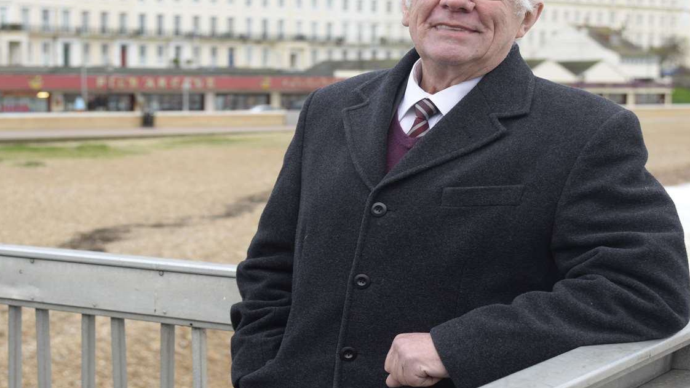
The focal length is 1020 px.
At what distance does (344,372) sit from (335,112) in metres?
0.53

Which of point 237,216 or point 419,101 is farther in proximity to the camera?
point 237,216

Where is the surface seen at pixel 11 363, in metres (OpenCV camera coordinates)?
(-0.80, 0.41, 2.42)

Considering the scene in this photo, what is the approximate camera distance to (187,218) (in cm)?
1537

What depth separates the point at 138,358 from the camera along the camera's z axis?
25.3 ft

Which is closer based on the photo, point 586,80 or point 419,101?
point 419,101

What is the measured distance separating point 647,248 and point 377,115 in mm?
545

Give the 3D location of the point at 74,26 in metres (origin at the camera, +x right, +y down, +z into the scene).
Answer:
(-19.17, -11.86, 70.99)

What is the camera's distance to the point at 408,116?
1989mm

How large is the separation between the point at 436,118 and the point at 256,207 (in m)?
15.0

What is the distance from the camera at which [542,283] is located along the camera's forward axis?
1.86 metres

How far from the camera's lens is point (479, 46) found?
6.27 ft

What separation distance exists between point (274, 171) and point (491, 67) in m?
20.5

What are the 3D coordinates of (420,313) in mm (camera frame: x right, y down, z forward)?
(131, 210, 1827)

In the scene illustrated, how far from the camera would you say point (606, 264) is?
1.72m

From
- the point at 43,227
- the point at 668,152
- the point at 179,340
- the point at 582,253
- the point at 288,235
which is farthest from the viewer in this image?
the point at 668,152

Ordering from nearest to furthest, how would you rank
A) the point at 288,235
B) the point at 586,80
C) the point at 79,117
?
the point at 288,235, the point at 79,117, the point at 586,80

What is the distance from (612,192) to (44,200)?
15824 millimetres

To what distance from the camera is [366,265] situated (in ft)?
5.97

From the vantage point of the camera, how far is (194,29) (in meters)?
78.4

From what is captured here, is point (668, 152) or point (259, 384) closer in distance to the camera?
point (259, 384)

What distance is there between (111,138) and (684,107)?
36.1m

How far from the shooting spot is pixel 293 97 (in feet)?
223
